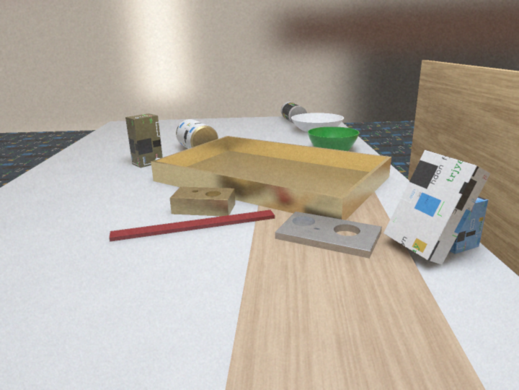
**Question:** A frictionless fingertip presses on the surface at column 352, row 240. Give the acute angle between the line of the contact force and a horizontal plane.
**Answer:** Around 90 degrees.

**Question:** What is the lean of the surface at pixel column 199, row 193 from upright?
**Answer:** Around 88 degrees.

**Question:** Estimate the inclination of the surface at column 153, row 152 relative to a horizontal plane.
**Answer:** Around 90 degrees.

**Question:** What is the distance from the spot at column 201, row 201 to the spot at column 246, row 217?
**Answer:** Around 80 millimeters.

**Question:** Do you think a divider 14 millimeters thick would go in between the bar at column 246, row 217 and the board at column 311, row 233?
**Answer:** Yes.

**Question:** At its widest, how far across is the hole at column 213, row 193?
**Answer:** Around 26 millimeters.

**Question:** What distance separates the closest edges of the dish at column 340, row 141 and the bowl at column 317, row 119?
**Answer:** Around 88 millimeters.

